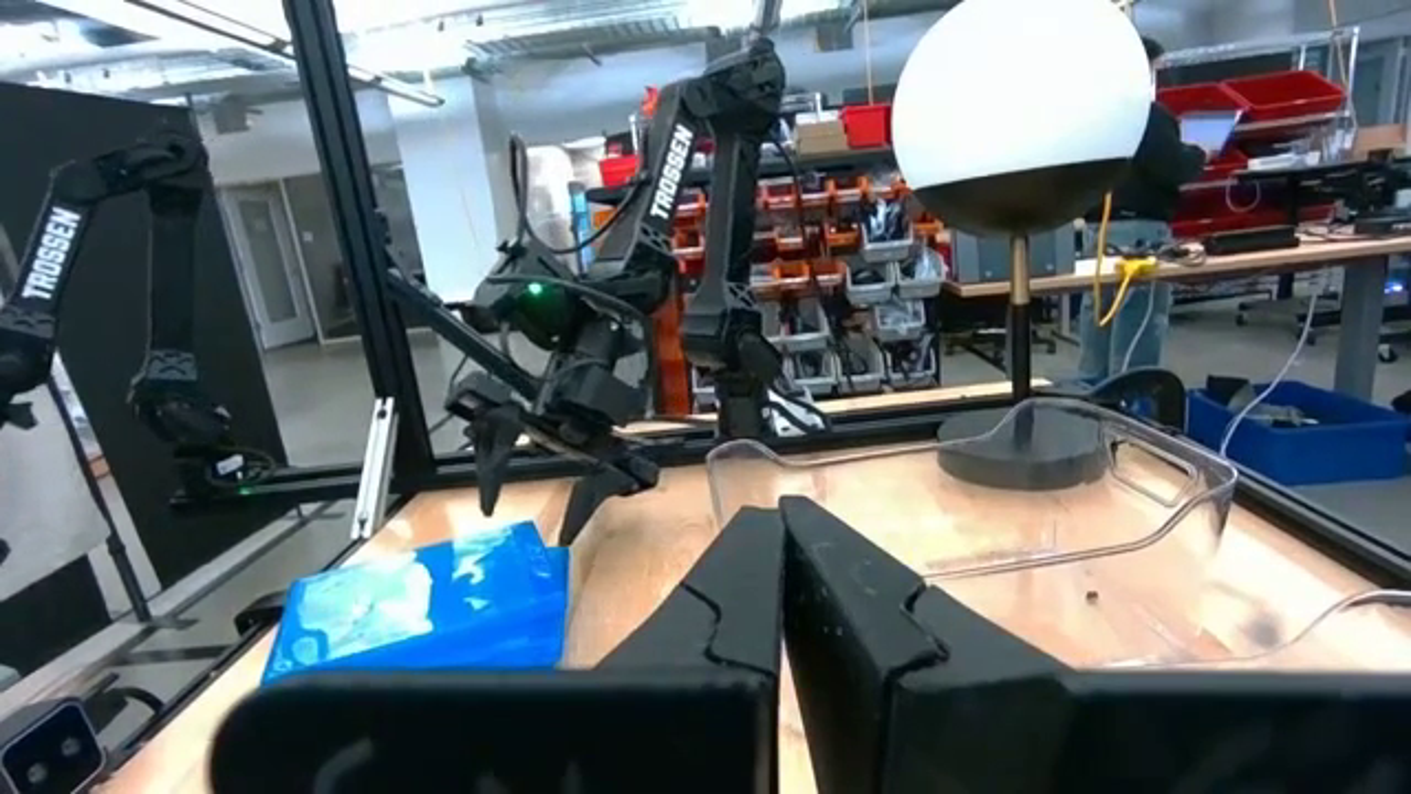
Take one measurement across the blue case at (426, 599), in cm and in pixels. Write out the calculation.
True span ≈ 19.5 cm
Endpoints: (286, 607), (566, 593)
Span in the image = √((566 − 286)² + (607 − 593)²) = 280 px
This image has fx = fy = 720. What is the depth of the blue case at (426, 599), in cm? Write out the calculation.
Distance from the camera = focal length × true span ÷ span in the image = 720 × 19.5 ÷ 280 = 50.1 cm
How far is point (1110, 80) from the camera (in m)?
0.55
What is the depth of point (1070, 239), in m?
2.16
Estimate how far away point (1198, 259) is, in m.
2.22
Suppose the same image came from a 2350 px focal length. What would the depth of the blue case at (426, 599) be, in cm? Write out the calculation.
Distance from the camera = focal length × true span ÷ span in the image = 2350 × 19.5 ÷ 280 = 163.7 cm
